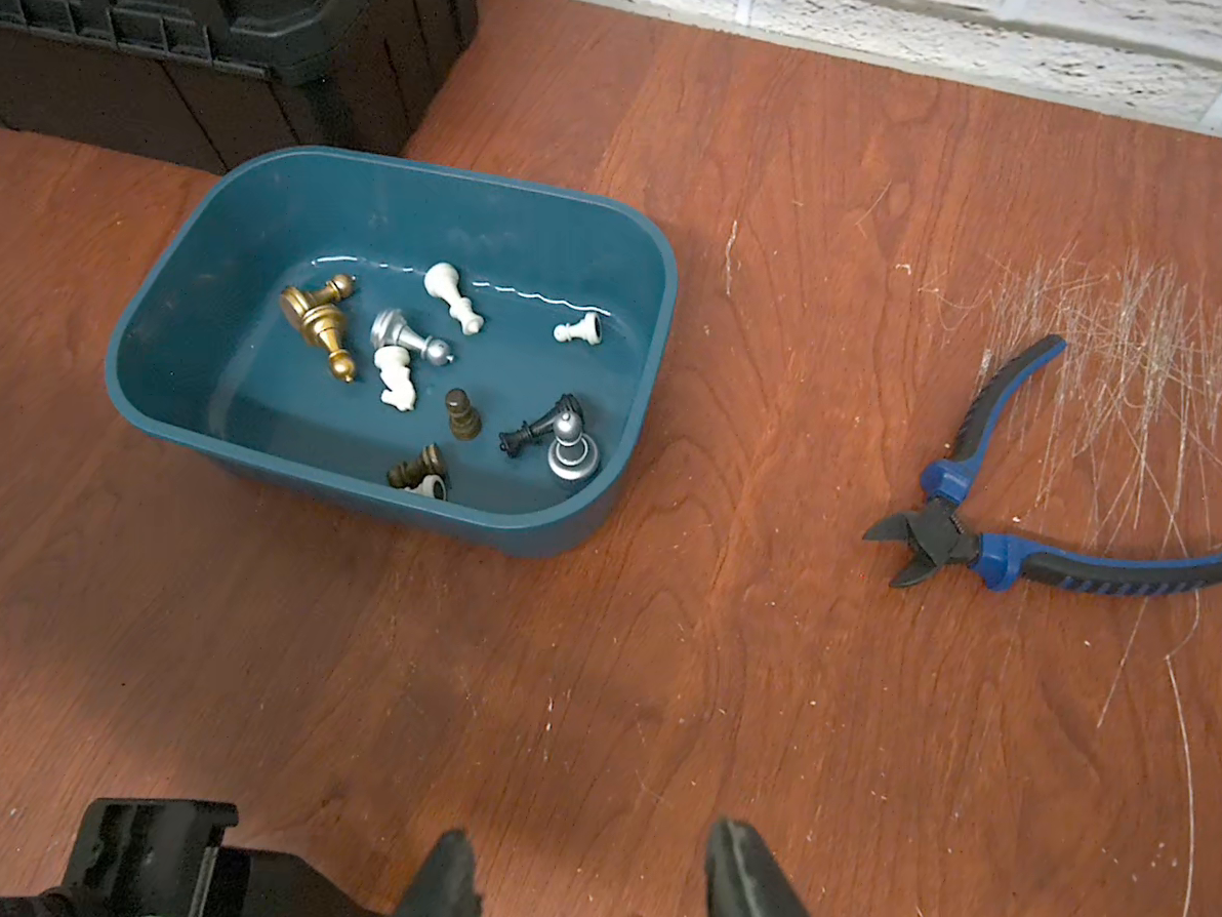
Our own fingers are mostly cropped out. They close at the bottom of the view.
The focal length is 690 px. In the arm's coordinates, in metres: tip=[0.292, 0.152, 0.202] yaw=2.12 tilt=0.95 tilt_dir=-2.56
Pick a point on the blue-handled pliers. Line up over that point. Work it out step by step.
Blue-handled pliers: at (1000, 556)
Spot straight below the gripper: (625, 870)
Offset right in the image ≈ 0.157 m
Offset up in the image ≈ 0.111 m
Image right, in the arm's axes = (cos(yaw), sin(yaw)) = (cos(2.12), sin(2.12)) = (-0.522, 0.853)
Image up, in the arm's axes = (-sin(yaw), cos(yaw)) = (-0.853, -0.522)
Move = offset right × image right + offset up × image up = 0.157 × (-0.522, 0.853) + 0.111 × (-0.853, -0.522) = (-0.177, 0.076) m
Goal = tip + move = (0.292, 0.152) + (-0.177, 0.076) = (0.115, 0.228) m
Distance to move = √((-0.177)² + 0.076²) = 0.193 m
Lined up before moving (within 0.02 m)? 0.193 ≥ 0.02, so no
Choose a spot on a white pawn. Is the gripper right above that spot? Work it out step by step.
White pawn: at (440, 283)
Spot straight below the gripper: (625, 870)
Offset right in the image ≈ -0.100 m
Offset up in the image ≈ 0.262 m
Image right, in the arm's axes = (cos(yaw), sin(yaw)) = (cos(2.12), sin(2.12)) = (-0.522, 0.853)
Image up, in the arm's axes = (-sin(yaw), cos(yaw)) = (-0.853, -0.522)
Move = offset right × image right + offset up × image up = -0.100 × (-0.522, 0.853) + 0.262 × (-0.853, -0.522) = (-0.171, -0.222) m
Goal = tip + move = (0.292, 0.152) + (-0.171, -0.222) = (0.121, -0.070) m
Distance to move = √((-0.171)² + (-0.222)²) = 0.280 m
Lined up (within 0.02 m)? 0.280 ≥ 0.02, so no
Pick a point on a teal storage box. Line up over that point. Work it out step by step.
Teal storage box: at (220, 381)
Spot straight below the gripper: (625, 870)
Offset right in the image ≈ -0.216 m
Offset up in the image ≈ 0.213 m
Image right, in the arm's axes = (cos(yaw), sin(yaw)) = (cos(2.12), sin(2.12)) = (-0.522, 0.853)
Image up, in the arm's axes = (-sin(yaw), cos(yaw)) = (-0.853, -0.522)
Move = offset right × image right + offset up × image up = -0.216 × (-0.522, 0.853) + 0.213 × (-0.853, -0.522) = (-0.069, -0.295) m
Goal = tip + move = (0.292, 0.152) + (-0.069, -0.295) = (0.223, -0.143) m
Distance to move = √((-0.069)² + (-0.295)²) = 0.303 m
Lined up before moving (within 0.02 m)? 0.303 ≥ 0.02, so no
